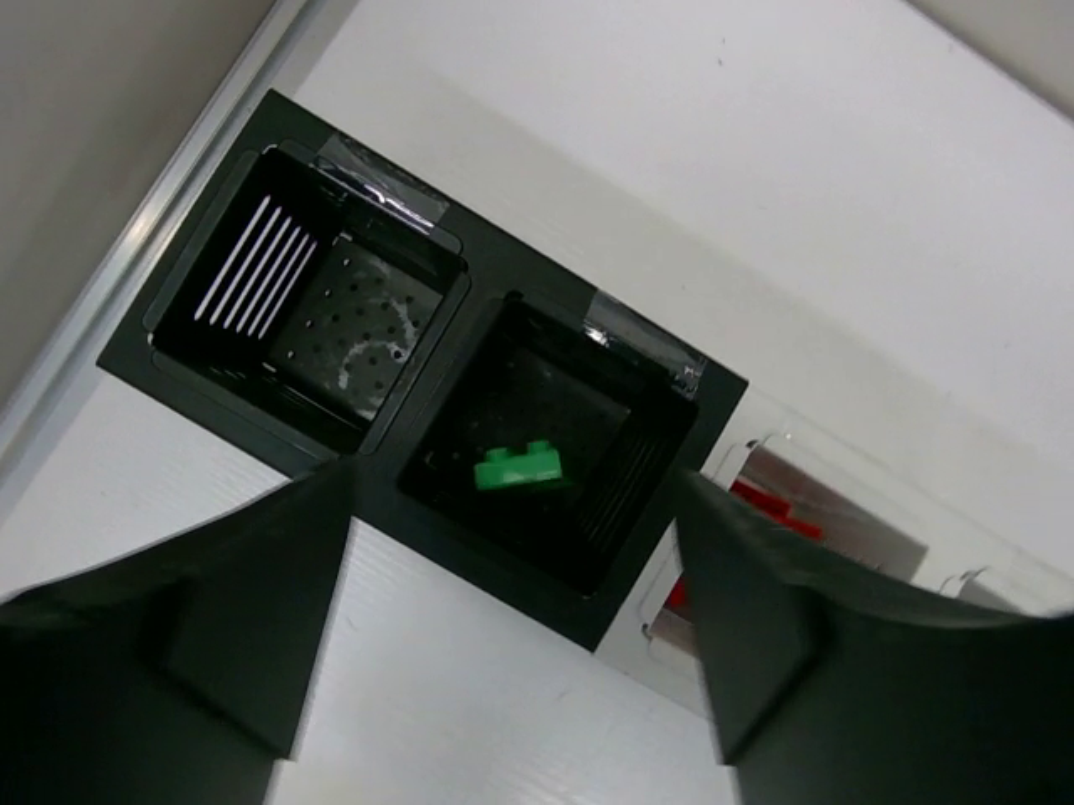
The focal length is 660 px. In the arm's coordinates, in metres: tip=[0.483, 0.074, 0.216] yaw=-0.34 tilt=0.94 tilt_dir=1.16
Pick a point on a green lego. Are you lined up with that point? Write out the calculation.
Green lego: at (500, 470)
Going straight down, the gripper lands at: (491, 460)
Error right in the picture: about 0.004 m
Error up in the picture: about -0.004 m
Picture right, in the arm's axes = (cos(yaw), sin(yaw)) = (cos(-0.34), sin(-0.34)) = (0.943, -0.333)
Picture up, in the arm's axes = (-sin(yaw), cos(yaw)) = (0.333, 0.943)
Move = error right * picture right + error up * picture up = 0.004 * (0.943, -0.333) + (-0.004) * (0.333, 0.943) = (0.002, -0.005) m
New position = tip + move = (0.483, 0.074) + (0.002, -0.005) = (0.485, 0.069) m
Length of the move = sqrt(0.002^2 + (-0.005)^2) = 0.005 m
Lined up (within 0.02 m)? 0.005 < 0.02, so yes
